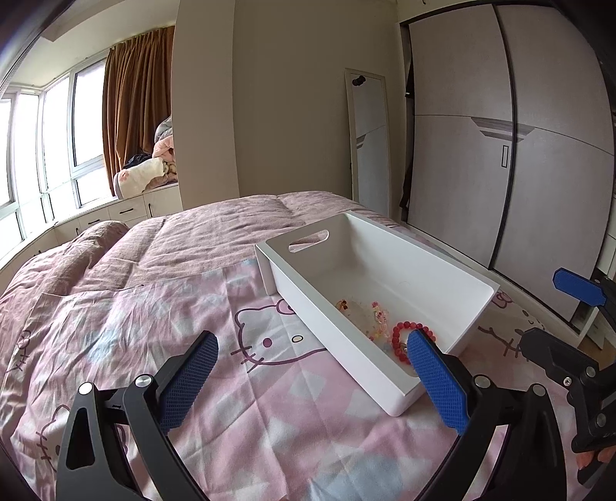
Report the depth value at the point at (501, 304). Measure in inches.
11.2 in
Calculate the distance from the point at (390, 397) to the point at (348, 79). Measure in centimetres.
191.2 cm
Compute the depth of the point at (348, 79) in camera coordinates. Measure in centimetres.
134.0 cm
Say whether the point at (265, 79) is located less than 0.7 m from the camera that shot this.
No
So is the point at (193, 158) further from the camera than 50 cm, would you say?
Yes
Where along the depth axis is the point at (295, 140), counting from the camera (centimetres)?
144.2 cm
